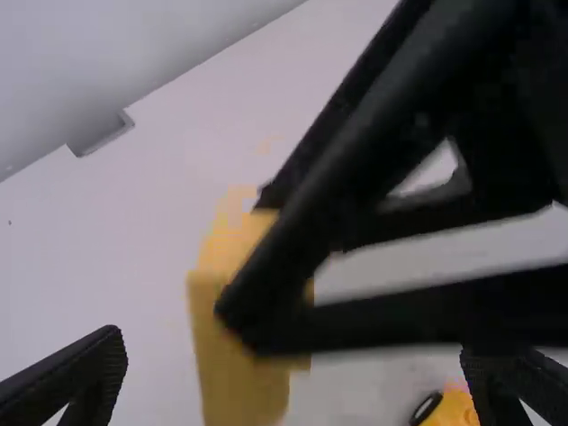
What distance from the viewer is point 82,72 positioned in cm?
35.1

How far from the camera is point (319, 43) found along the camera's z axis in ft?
1.371

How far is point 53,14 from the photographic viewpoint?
0.306 metres

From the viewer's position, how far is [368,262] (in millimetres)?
272

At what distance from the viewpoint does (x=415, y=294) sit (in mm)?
60

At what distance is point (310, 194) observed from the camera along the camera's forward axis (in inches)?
2.05

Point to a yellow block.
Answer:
(236, 342)

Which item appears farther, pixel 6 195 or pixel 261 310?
pixel 6 195

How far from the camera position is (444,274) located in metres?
0.263

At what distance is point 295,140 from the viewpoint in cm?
34.1

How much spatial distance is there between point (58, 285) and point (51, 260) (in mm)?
26

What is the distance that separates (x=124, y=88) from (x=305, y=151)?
37.2 centimetres

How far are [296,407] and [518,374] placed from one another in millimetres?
185

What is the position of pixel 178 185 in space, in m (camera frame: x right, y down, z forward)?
(-0.096, -0.025, 0.323)

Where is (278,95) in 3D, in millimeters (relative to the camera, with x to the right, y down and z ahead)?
(-6, -125, 375)

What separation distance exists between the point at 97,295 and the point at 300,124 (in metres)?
0.235

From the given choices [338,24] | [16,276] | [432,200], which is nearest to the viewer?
[432,200]

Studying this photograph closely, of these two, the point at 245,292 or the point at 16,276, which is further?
the point at 16,276
